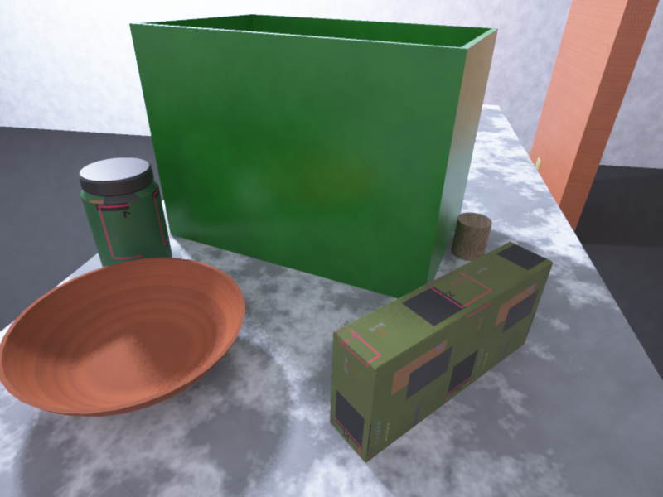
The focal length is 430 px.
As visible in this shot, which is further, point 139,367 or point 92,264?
point 92,264

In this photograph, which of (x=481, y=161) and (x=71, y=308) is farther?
(x=481, y=161)

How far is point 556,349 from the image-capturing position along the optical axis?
1.178 ft

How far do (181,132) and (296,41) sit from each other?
0.157 meters

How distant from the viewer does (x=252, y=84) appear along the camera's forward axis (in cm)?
36.7

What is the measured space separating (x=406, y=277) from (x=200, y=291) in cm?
18.5

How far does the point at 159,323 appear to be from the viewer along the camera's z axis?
368 mm

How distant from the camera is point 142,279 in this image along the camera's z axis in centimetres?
38.5

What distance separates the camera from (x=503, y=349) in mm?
336

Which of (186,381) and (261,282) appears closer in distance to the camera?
(186,381)

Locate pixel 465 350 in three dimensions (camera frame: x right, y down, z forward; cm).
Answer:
(9.0, 6.9, 28.9)

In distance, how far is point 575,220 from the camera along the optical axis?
6.240ft

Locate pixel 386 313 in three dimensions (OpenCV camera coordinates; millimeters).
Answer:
(34, 40, 263)

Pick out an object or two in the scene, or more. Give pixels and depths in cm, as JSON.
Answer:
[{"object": "box", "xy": [431, 345], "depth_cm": 25.3}, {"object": "bowl", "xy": [121, 337], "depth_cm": 35.2}, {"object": "jar", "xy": [124, 210], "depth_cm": 38.3}, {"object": "cylinder", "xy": [471, 236], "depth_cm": 45.6}]

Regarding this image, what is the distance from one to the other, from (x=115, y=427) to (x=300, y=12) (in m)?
2.794

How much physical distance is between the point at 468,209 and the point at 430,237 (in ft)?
0.794

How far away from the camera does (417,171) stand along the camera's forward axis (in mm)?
343

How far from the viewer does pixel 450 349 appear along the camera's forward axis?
27.3 cm
